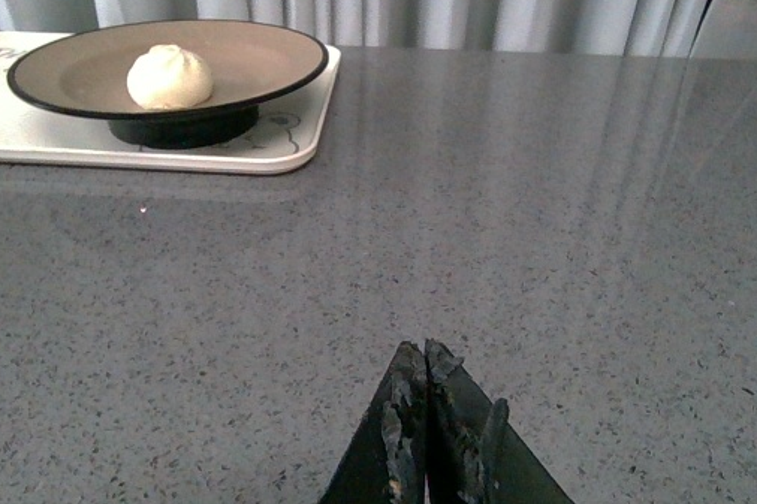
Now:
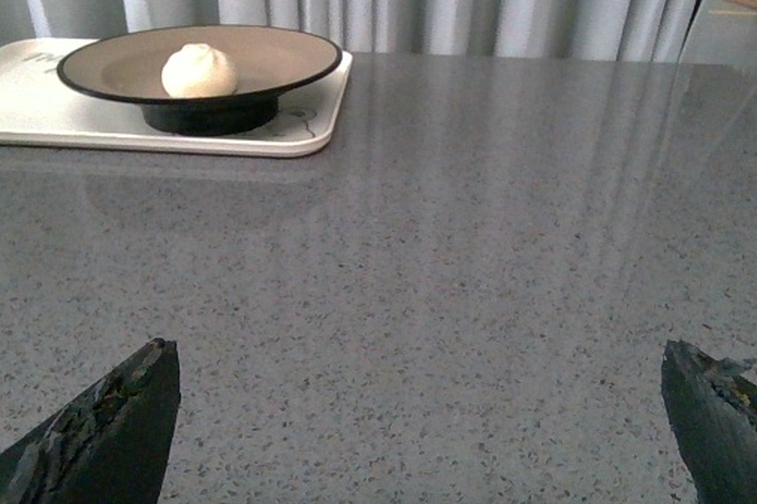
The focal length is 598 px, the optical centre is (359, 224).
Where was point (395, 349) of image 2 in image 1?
hidden
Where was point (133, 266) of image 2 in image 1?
[85, 317]
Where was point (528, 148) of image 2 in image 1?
[534, 161]
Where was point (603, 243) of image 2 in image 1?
[623, 280]
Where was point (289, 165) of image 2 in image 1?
[269, 183]
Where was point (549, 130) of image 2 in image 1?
[556, 139]
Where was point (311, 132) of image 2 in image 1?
[295, 143]
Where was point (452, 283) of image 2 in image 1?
[453, 336]
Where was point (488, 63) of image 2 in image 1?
[487, 59]
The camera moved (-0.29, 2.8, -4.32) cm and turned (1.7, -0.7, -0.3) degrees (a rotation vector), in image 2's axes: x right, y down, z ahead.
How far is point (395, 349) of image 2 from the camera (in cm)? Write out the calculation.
In image 1: hidden, so can't triangulate
Estimated depth ≈ 26.6 cm
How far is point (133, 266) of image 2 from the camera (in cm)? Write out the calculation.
In image 1: (85, 317)
Lens distortion: small
With the camera's turn undone = (85, 317) rotated by (-1.7, 0.7, 0.3) degrees = (92, 333)
Shift in y = 333 − 266 = 67 px
Pixels from centre = 333 − 224 = 109 px
Depth = (focal length × move down − pixels from centre × move ahead) / shift = (598 × 2.8 − 109 × (-4.32)) / 67 = (1674.4 − (-470.88)) / 67 = 2145.28 / 67 = 32.0 cm
